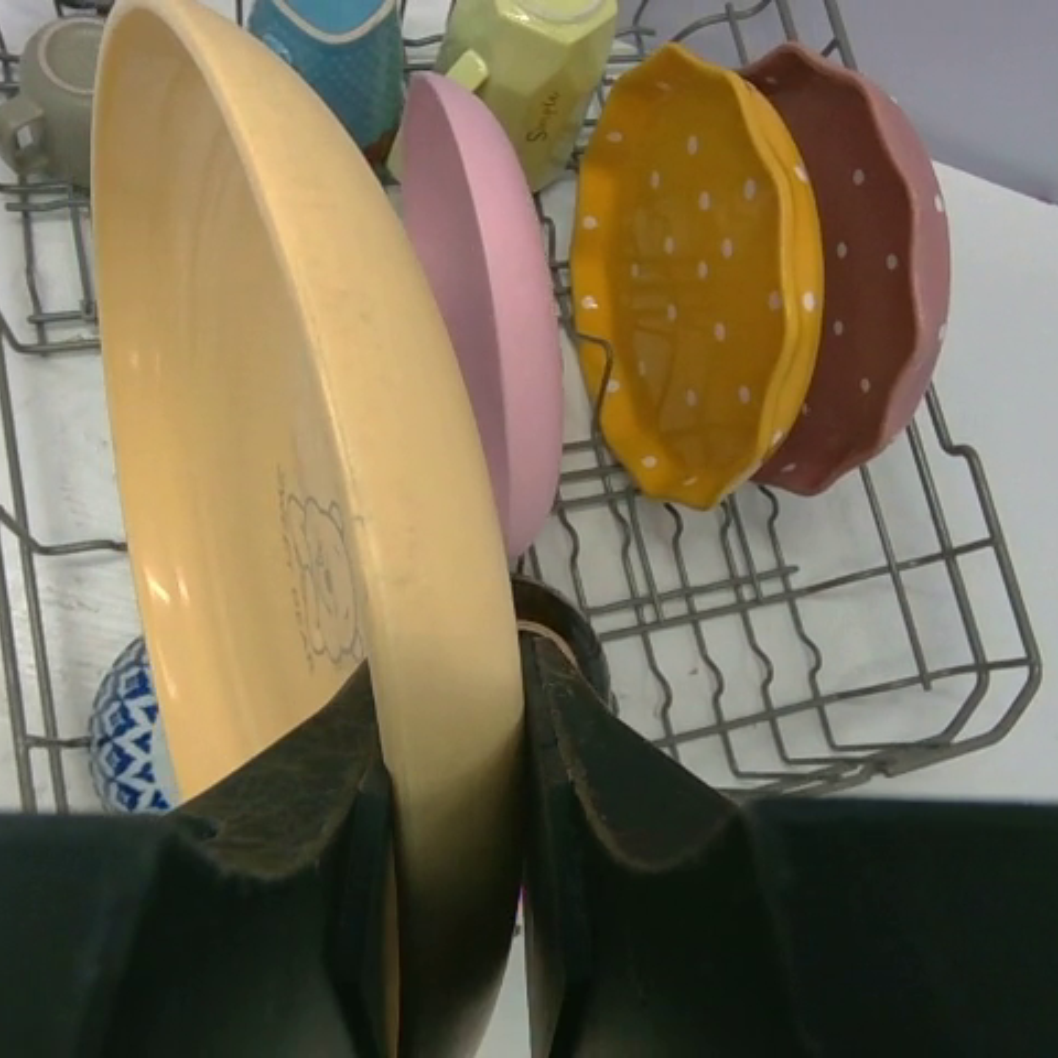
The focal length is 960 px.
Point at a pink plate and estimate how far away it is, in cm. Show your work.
Pixel: (468, 214)
Edges: (425, 73), (555, 492)
Size in the image = sqrt((555 - 425)**2 + (492 - 73)**2) = 439 px
Physical size ~ 15.4 cm
Depth = focal length * physical size / size in the image = 960 * 15.4 / 439 = 33.7 cm
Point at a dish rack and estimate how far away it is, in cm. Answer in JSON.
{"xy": [812, 622], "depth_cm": 51.6}
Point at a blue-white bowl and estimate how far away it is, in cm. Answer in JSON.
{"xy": [131, 765], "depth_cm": 36.9}
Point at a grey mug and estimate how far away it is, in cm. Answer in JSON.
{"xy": [40, 120], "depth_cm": 42.7}
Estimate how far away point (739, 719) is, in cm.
48.9
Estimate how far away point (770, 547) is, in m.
0.519
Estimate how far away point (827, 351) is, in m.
0.397
